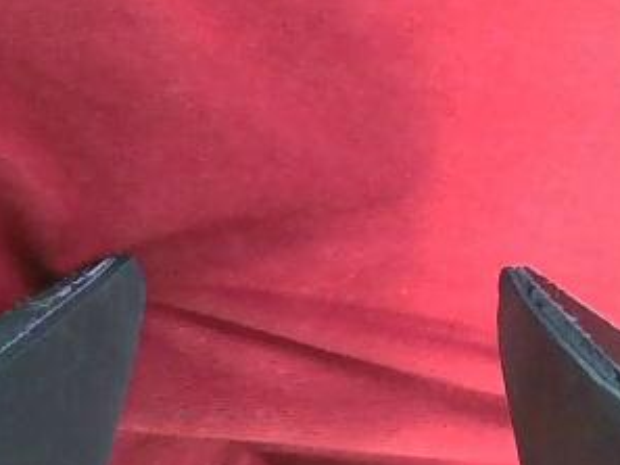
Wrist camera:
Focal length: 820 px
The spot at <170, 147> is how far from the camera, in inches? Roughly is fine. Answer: Depth: 6 in.
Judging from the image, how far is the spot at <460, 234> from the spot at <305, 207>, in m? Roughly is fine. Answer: Best guess: 0.04 m.
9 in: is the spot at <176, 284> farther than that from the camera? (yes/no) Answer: no
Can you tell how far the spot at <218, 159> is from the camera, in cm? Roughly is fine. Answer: About 15 cm.
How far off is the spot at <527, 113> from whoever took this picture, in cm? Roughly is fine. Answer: Estimated at 18 cm.
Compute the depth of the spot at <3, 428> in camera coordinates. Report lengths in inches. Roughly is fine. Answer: Roughly 4 in.
